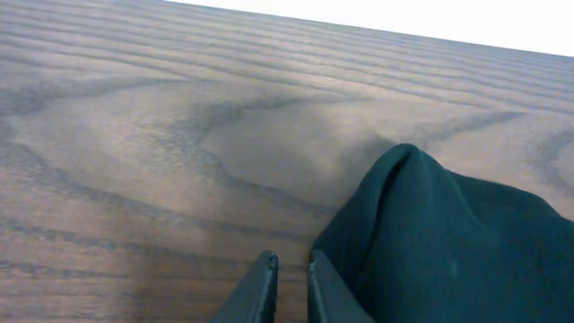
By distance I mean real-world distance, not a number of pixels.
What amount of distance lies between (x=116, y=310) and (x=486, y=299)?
15.4cm

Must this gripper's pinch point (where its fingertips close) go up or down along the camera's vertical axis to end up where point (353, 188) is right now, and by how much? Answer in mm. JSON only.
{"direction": "up", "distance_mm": 20}

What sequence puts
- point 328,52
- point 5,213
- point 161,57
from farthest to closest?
1. point 328,52
2. point 161,57
3. point 5,213

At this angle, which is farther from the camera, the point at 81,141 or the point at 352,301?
the point at 81,141

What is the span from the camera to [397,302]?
0.121 m

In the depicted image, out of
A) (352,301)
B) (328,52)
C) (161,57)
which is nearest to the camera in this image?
(352,301)

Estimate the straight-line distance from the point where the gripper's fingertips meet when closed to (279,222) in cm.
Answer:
3.8

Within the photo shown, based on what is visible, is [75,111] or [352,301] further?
[75,111]

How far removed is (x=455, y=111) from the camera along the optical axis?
18.9 cm

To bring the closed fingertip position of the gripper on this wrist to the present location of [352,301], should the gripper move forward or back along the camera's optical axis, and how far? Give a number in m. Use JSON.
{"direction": "back", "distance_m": 0.032}

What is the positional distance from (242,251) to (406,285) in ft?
0.235

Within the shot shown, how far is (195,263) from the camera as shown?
11.8 cm

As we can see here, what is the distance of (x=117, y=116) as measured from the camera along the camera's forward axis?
0.144 metres

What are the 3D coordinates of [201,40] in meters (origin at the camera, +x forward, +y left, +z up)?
(0.179, 0.055, 0.075)

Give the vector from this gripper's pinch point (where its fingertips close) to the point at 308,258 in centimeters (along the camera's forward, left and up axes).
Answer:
(3.2, -0.9, -0.8)

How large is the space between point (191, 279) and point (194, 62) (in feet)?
0.392

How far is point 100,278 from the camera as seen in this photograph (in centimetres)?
11.0

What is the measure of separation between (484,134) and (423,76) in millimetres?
55

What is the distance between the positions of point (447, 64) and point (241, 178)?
17.6cm

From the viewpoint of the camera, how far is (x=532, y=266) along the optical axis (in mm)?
140

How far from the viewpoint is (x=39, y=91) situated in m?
0.142

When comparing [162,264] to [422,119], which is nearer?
[162,264]

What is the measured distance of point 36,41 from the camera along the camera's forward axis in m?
0.156

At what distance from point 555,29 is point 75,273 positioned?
360mm

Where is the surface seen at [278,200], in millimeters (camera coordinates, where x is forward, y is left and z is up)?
(138, 5, -18)

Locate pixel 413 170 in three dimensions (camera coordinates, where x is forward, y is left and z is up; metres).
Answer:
(0.149, -0.063, -0.004)

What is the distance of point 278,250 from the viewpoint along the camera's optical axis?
12.6 centimetres
